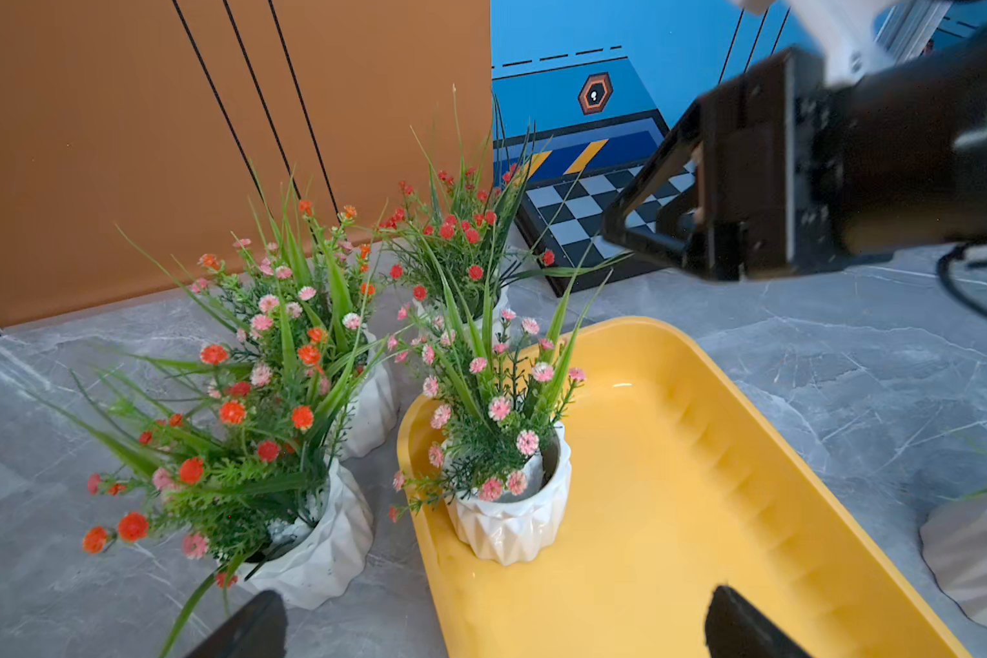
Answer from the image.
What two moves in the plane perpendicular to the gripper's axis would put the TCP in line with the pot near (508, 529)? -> Go 0.7 centimeters right and 12.3 centimeters down.
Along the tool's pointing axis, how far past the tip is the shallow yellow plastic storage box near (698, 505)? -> 19.5 centimeters or so.
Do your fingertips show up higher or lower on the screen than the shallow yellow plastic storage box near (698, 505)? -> The fingertips are lower in the shot.
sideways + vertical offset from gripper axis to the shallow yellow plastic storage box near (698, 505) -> It's 15.8 centimeters right and 15.8 centimeters down.
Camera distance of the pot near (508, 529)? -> It's roughly 27.5 centimeters from the lens.
